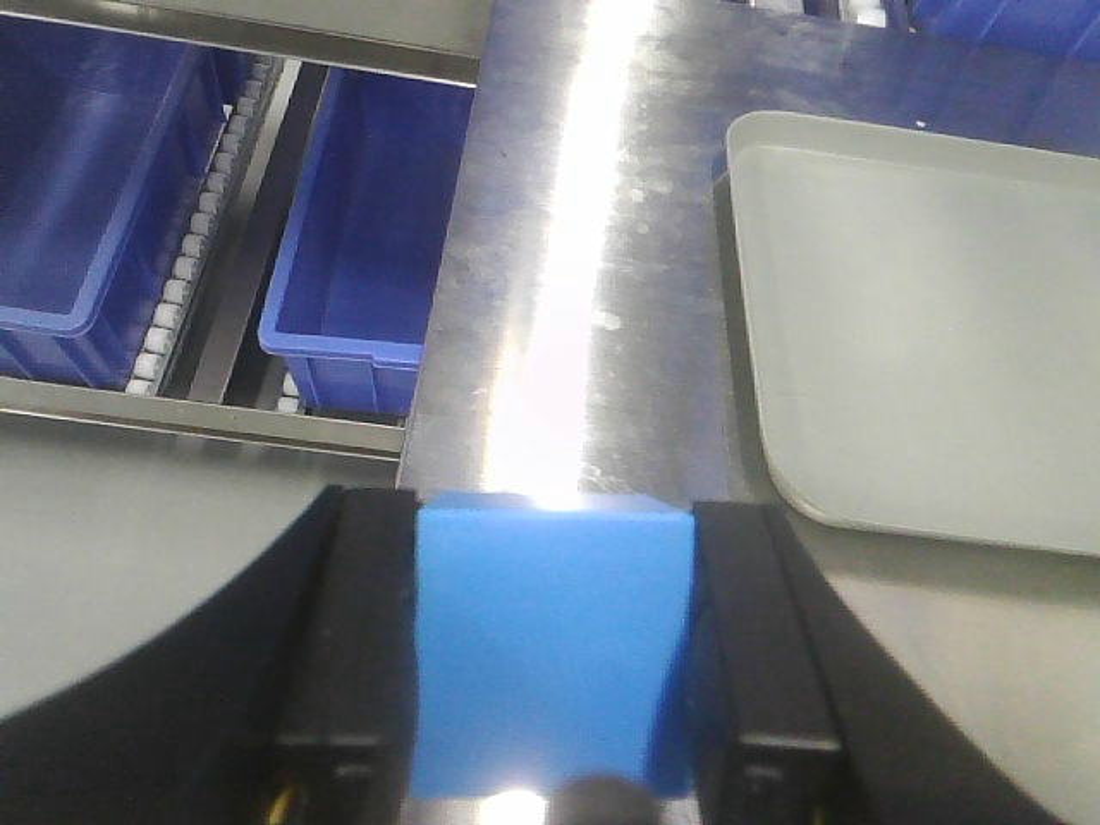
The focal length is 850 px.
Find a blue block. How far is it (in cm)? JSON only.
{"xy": [552, 611], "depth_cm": 10.5}
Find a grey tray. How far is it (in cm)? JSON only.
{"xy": [922, 267], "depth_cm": 39.2}
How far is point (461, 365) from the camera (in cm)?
33.3
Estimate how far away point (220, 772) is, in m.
0.063
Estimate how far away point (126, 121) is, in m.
1.042
